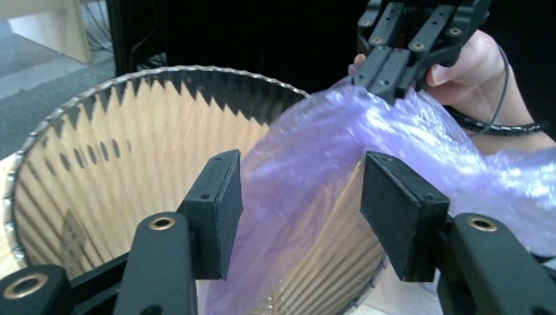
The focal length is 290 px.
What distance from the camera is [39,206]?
14.3 cm

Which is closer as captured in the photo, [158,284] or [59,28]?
[158,284]

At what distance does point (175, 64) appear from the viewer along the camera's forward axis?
1559mm

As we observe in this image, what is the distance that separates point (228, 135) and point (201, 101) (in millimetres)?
40

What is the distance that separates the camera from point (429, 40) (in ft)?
0.586

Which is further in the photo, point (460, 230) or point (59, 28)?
point (59, 28)

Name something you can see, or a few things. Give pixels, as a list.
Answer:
- bag (315, 150)

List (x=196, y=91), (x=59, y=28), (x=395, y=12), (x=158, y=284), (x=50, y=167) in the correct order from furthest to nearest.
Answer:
(x=59, y=28) > (x=196, y=91) > (x=395, y=12) > (x=50, y=167) > (x=158, y=284)

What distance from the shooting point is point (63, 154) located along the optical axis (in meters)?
0.167

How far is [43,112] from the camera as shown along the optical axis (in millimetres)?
1384

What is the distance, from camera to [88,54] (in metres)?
1.752

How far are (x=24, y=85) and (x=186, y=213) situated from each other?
196.9 centimetres

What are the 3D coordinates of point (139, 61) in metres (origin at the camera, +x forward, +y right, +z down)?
(1.543, -0.755, -0.527)

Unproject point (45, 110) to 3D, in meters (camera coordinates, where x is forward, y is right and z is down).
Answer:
(1.390, -1.148, -0.231)

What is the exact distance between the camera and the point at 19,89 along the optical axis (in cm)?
145.6

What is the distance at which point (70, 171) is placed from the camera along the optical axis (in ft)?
0.567

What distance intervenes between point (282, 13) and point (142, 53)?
33.66 inches

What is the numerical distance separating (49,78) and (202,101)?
1841 millimetres
